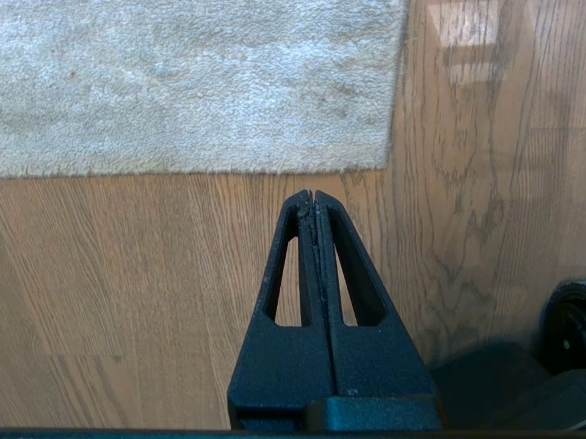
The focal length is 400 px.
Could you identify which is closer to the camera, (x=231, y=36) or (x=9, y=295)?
(x=231, y=36)

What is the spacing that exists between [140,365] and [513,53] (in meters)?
0.623

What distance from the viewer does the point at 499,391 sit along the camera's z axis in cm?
45.3

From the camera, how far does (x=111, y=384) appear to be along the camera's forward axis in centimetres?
59.9

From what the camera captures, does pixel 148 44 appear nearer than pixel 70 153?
Yes

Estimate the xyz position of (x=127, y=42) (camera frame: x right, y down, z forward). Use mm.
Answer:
(-170, -182, 399)

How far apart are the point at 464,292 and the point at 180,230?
374 mm

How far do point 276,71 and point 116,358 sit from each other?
470 mm

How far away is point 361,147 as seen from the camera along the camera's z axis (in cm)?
43.1

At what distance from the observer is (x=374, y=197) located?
0.473 m

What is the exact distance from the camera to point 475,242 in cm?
49.3

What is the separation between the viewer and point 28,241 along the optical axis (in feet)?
1.659

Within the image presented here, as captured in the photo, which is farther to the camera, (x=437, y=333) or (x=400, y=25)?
(x=437, y=333)

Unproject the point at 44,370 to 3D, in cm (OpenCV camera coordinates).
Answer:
(-38.9, 23.6, 59.3)

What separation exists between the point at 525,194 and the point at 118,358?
0.595 metres

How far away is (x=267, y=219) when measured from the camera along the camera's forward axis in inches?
19.14

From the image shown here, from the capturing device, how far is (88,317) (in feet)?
1.810

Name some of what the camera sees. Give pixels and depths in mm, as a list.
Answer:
- pale grey mottled rug [130, 85]: 416 mm
